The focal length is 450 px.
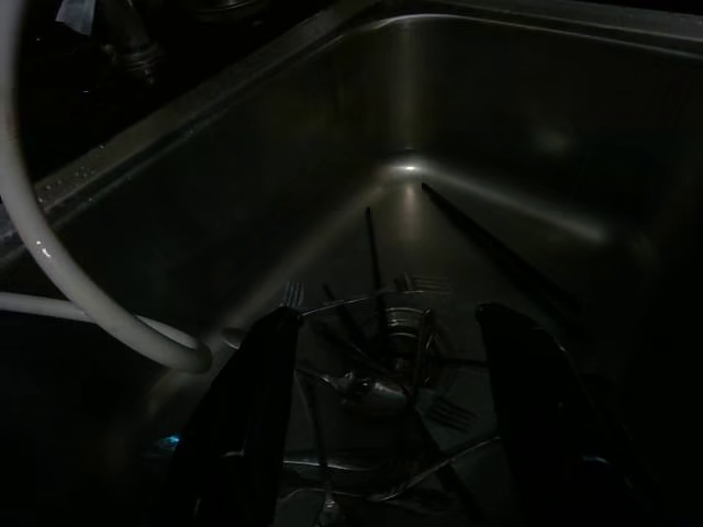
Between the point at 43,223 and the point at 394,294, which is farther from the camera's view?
the point at 394,294

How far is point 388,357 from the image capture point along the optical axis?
432 millimetres

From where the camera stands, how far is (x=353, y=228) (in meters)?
0.528

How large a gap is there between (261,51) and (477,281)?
12.18 inches

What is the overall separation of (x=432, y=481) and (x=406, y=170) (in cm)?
35.1

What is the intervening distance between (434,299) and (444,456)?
160 millimetres

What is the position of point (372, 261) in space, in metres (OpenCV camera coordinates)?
(0.023, 0.001, 0.501)

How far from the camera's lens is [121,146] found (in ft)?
1.054

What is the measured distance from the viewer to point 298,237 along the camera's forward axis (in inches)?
19.65

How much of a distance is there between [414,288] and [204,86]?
0.280 metres

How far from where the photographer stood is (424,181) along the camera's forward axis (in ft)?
1.807

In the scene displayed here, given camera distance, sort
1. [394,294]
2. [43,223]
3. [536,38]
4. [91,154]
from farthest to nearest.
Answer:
[394,294] > [536,38] > [91,154] > [43,223]

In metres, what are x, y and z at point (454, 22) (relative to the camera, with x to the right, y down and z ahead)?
(0.098, -0.230, 0.424)

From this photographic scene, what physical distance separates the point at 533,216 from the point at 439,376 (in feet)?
0.729

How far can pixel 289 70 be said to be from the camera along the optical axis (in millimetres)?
397

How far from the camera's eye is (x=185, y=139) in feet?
1.128

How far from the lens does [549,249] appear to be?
481mm

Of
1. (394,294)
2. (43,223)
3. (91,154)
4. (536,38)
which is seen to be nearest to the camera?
(43,223)

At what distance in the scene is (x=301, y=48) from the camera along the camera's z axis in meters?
0.404

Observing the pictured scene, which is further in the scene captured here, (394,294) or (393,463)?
(394,294)

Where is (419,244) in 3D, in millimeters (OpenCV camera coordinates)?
(76, -19, 511)

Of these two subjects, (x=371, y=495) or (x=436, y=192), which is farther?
(x=436, y=192)

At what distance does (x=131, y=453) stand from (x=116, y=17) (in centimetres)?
34.5
